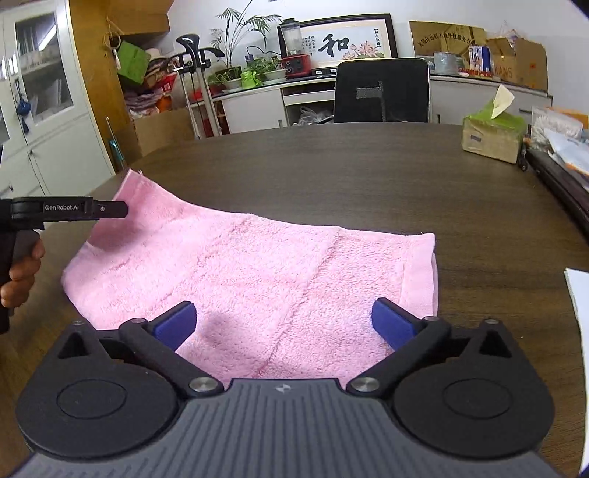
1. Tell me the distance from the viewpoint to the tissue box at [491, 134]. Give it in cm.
Roughly 30.0 cm
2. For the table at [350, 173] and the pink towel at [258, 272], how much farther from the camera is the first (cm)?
Roughly 13.0 cm
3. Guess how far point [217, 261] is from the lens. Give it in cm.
Roughly 22.3 cm
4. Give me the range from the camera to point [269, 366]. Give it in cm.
Roughly 13.9 cm
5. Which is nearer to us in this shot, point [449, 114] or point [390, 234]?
Point [390, 234]
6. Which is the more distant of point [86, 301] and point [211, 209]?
Point [211, 209]
